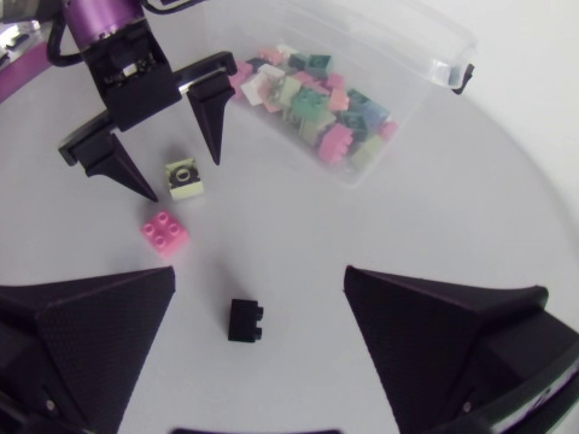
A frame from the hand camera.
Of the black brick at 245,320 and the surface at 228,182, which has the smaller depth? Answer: The black brick at 245,320 sits closer.
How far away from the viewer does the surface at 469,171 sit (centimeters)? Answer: Looks like 34.8 centimeters.
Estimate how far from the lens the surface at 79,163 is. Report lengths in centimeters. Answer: Roughly 25.2 centimeters.
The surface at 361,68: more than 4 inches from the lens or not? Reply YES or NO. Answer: YES
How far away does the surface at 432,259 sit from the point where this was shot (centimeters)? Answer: Looks like 26.6 centimeters.
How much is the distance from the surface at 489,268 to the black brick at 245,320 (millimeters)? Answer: My estimate is 296 millimeters.
